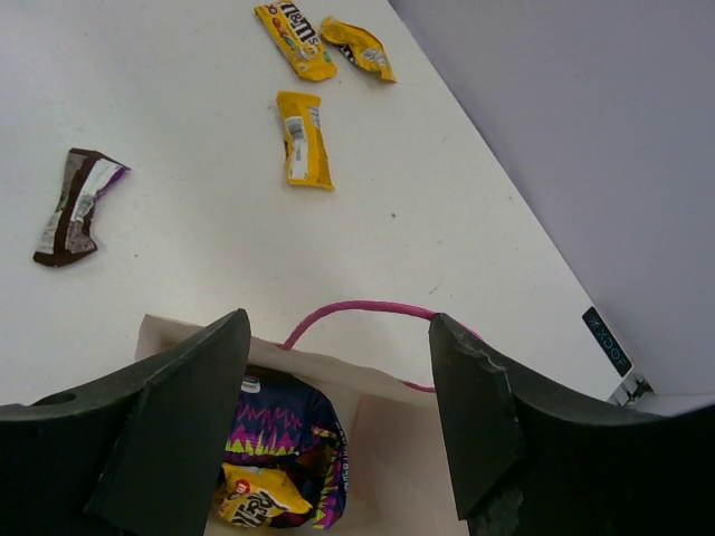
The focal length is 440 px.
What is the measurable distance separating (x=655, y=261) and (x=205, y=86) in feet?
2.049

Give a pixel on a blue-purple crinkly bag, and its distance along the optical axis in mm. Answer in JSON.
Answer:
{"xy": [285, 430], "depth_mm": 296}

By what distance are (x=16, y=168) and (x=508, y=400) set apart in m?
0.540

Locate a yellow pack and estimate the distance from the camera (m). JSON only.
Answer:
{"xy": [257, 497], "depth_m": 0.272}

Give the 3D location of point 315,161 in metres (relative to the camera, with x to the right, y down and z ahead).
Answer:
(-0.052, -0.140, 0.542)

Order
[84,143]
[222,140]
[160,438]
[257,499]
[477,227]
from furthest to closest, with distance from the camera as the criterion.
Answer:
[477,227] > [222,140] > [84,143] > [257,499] > [160,438]

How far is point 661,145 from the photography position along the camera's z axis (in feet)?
1.650

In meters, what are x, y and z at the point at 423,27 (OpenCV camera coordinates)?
(0.103, -0.386, 0.677)

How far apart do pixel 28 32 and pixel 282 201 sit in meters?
0.332

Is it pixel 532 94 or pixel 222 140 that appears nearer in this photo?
pixel 222 140

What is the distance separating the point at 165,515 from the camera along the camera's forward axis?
86 millimetres

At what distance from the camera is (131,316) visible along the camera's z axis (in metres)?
0.443

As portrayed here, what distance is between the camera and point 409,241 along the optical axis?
583 mm

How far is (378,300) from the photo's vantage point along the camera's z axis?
544 millimetres

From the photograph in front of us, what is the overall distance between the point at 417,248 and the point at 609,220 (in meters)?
0.270

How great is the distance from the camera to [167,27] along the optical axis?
54.4 centimetres

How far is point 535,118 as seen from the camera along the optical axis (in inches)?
23.98

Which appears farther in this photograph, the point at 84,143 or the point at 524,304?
the point at 524,304

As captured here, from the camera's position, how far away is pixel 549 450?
0.190 feet
